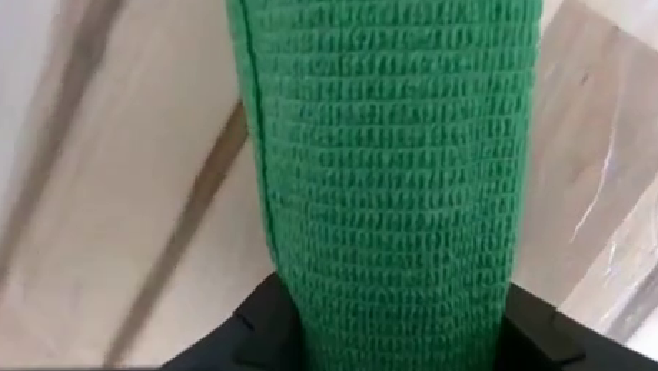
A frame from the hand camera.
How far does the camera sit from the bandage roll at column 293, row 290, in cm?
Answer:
7.1 cm
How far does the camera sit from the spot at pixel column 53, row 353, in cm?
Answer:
11.3 cm
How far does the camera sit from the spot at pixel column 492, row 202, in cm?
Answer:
6.3 cm
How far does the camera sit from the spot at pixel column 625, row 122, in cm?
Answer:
10.4 cm
